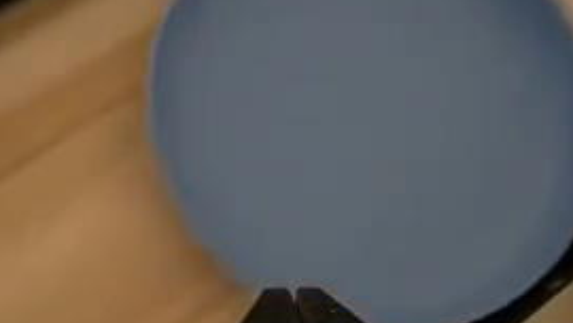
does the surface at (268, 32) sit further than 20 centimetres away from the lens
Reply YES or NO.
YES
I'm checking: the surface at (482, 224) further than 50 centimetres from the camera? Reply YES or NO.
NO
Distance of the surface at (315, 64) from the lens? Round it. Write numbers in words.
Thirty centimetres
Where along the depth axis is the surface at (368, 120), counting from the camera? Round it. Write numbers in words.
Thirty centimetres
